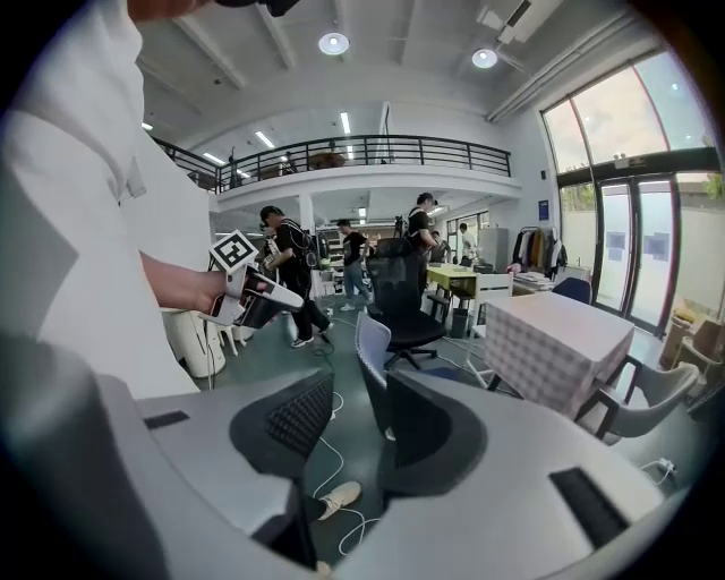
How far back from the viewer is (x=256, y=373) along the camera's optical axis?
143.6cm

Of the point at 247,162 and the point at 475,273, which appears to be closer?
the point at 475,273

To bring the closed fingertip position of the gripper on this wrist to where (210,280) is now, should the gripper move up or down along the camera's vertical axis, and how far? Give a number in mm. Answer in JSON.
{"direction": "up", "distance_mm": 66}

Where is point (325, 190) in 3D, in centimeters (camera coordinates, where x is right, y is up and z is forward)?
(-77.3, 209.9, 336.1)

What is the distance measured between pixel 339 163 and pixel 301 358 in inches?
169.73

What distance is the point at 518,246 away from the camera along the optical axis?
3.136 m

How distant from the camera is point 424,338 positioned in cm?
117.7

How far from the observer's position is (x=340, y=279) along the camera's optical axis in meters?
4.178

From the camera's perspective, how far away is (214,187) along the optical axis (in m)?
3.422

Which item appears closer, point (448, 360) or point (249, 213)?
point (448, 360)

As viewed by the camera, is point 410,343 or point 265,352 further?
point 265,352

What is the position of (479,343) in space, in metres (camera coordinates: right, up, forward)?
(1.356, -0.641, 1.683)

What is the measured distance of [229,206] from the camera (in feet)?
11.508

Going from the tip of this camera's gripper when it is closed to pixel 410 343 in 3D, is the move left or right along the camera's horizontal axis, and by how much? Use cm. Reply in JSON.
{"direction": "right", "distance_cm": 35.7}

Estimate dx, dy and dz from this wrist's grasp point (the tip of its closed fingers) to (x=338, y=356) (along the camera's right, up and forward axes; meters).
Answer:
(-0.240, -0.668, 1.615)

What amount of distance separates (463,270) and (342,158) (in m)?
3.750

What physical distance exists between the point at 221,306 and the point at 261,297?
0.070 m

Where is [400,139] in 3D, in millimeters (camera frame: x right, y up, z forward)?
(922, 3514, 3251)

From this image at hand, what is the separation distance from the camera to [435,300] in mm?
1361

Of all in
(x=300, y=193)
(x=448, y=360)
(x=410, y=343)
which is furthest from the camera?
(x=300, y=193)

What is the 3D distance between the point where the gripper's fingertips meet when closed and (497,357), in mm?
1070

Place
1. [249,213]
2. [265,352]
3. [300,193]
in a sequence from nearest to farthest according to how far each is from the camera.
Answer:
[265,352], [300,193], [249,213]

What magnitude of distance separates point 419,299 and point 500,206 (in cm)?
500.5

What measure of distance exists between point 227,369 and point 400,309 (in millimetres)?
1907

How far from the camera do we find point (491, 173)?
3079mm

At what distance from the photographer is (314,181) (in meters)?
3.306

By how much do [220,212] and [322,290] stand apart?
3508 millimetres
